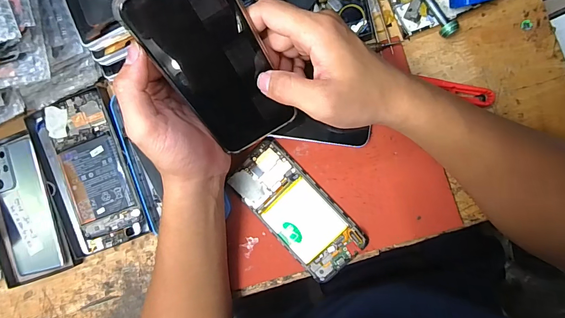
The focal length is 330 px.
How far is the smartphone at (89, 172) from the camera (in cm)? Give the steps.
Opposite edges: (61, 100), (114, 246)
Real span across the line of sight ≈ 17.5 cm
Apparent span = sqrt((114 - 61)^2 + (246 - 100)^2) = 155 px
Distance from the camera = focal length * real span / apparent span = 330 * 17.5 / 155 = 37.3 cm
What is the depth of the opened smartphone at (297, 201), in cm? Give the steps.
Opposite edges: (247, 155), (348, 262)
Real span across the line of sight ≈ 15.7 cm
Apparent span = sqrt((348 - 247)^2 + (262 - 155)^2) = 147 px
Distance from the camera = focal length * real span / apparent span = 330 * 15.7 / 147 = 35.2 cm
